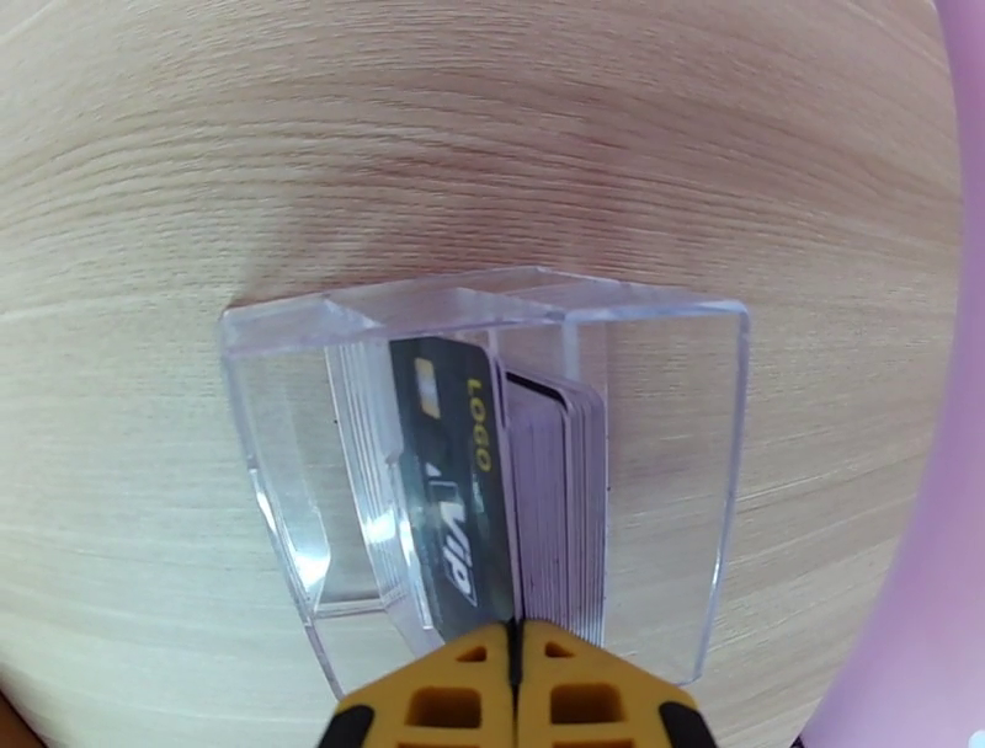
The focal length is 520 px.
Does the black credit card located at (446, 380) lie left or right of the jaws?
For the black credit card located at (446, 380), it's left.
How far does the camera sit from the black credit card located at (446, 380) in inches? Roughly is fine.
Estimated at 4 in.
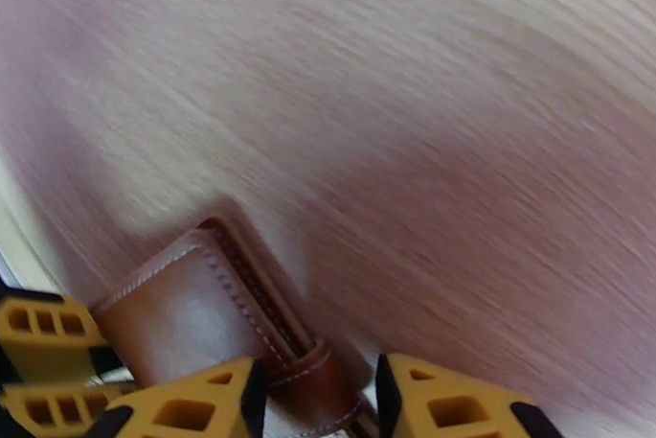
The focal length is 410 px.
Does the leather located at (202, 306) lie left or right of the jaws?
For the leather located at (202, 306), it's left.
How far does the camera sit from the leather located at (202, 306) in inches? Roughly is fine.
Estimated at 4 in.
